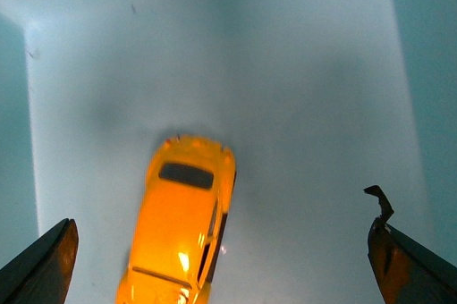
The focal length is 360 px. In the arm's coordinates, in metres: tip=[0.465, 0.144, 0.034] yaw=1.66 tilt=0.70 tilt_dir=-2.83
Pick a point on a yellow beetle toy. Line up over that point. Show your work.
Yellow beetle toy: at (176, 240)
Spot straight below the gripper: (225, 215)
Gap right in the picture ≈ -0.021 m
Gap up in the picture ≈ -0.011 m
Picture right, in the arm's axes = (cos(yaw), sin(yaw)) = (cos(1.66), sin(1.66)) = (-0.089, 0.996)
Picture up, in the arm's axes = (-sin(yaw), cos(yaw)) = (-0.996, -0.089)
Move = gap right * picture right + gap up * picture up = -0.021 * (-0.089, 0.996) + (-0.011) * (-0.996, -0.089) = (0.013, -0.020) m
Target = tip + move = (0.465, 0.144) + (0.013, -0.020) = (0.478, 0.124) m
Length of the move = sqrt(0.013^2 + (-0.020)^2) = 0.024 m
Lined up already (within 0.02 m)? 0.024 >= 0.02, so no
